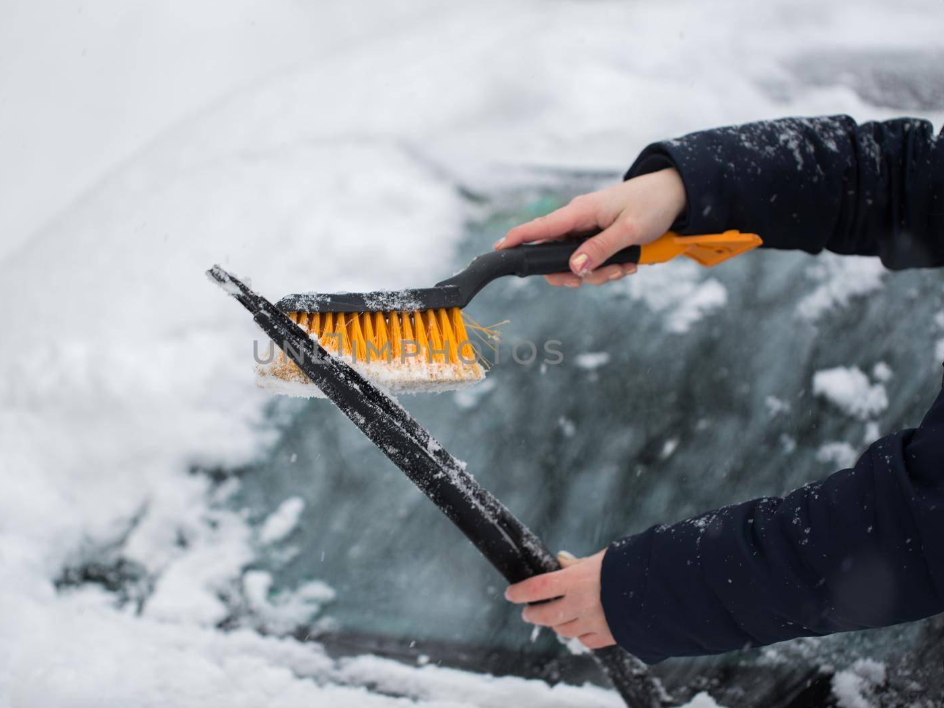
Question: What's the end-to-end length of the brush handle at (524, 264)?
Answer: It's about 15.9cm long.

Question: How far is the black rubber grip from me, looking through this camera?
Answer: 75.5cm from the camera.

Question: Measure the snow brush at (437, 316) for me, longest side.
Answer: Looks like 38.6cm.

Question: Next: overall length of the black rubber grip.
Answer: Around 10.4cm long.

